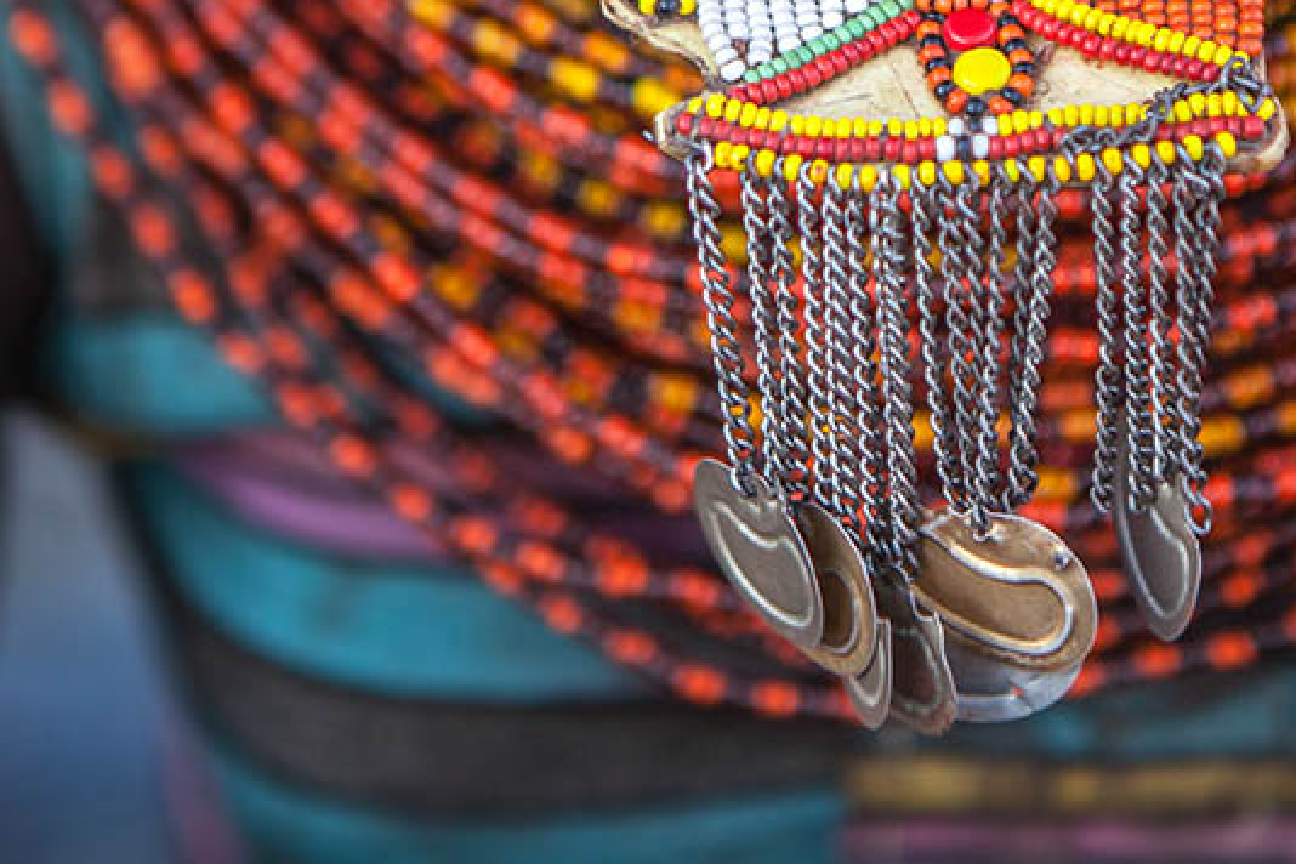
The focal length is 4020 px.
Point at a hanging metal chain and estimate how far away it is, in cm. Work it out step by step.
Position in the image: (894, 382)
Edges: (889, 178), (904, 576)
Span in the image = sqrt((904 - 889)^2 + (576 - 178)^2) = 398 px
Actual span ≈ 3.5 cm
Distance from the camera = focal length * actual span / span in the image = 4020 * 3.5 / 398 = 35.4 cm
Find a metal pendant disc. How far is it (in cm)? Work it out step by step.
Position in the image: (760, 552)
Edges: (702, 459), (816, 644)
Span in the image = sqrt((816 - 702)^2 + (644 - 459)^2) = 217 px
Actual span ≈ 1.9 cm
Distance from the camera = focal length * actual span / span in the image = 4020 * 1.9 / 217 = 35.2 cm
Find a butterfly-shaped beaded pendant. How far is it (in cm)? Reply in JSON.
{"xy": [959, 205], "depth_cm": 34.2}
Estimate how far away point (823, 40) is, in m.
0.343
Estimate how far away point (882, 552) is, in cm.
35.5
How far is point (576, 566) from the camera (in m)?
0.412
